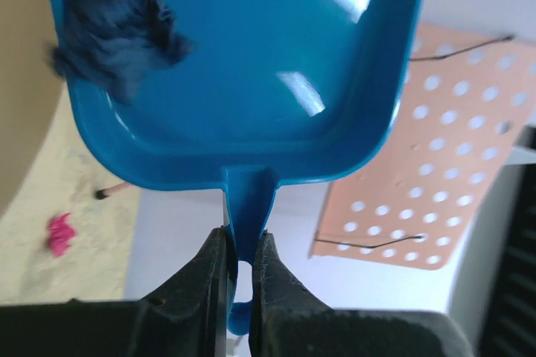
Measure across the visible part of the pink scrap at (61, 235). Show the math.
True size: about 5.8 cm
Endpoints: (55, 217), (66, 250)
Size in pixels = sqrt((66 - 55)^2 + (250 - 217)^2) = 35 px
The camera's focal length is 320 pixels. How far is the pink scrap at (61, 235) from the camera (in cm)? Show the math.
Distance from the camera = focal length * true size / size in pixels = 320 * 5.8 / 35 = 53.0 cm
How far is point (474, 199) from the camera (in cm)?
53.6
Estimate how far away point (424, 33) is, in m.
0.457
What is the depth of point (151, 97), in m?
0.124
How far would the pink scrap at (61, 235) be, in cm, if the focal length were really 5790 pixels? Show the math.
Distance from the camera = focal length * true size / size in pixels = 5790 * 5.8 / 35 = 959.5 cm
